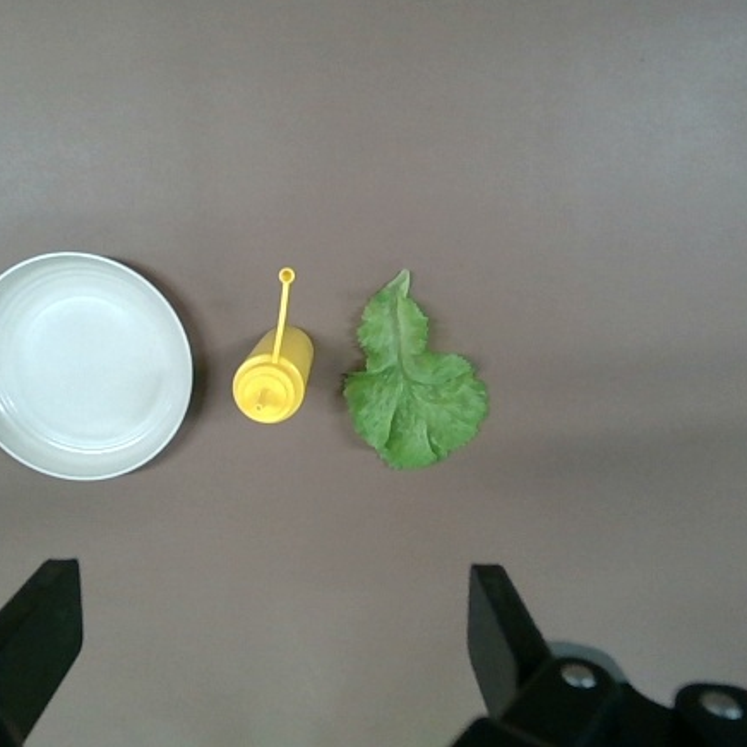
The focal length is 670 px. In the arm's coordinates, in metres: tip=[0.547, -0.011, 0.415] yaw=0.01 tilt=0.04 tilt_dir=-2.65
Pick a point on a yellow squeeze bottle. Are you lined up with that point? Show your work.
Yellow squeeze bottle: at (274, 379)
Spot straight below the gripper: (323, 342)
Error right in the picture ~ -0.027 m
Error up in the picture ~ -0.003 m
Picture right, in the arm's axes = (cos(yaw), sin(yaw)) = (cos(0.01), sin(0.01)) = (1.000, 0.010)
Picture up, in the arm's axes = (-sin(yaw), cos(yaw)) = (-0.010, 1.000)
Move = error right * picture right + error up * picture up = -0.027 * (1.000, 0.010) + (-0.003) * (-0.010, 1.000) = (-0.027, -0.003) m
Target = tip + move = (0.547, -0.011) + (-0.027, -0.003) = (0.520, -0.014) m
Distance to move = sqrt((-0.027)**2 + (-0.003)**2) = 0.027 m
Lined up (within 0.02 m)? 0.027 >= 0.02, so no
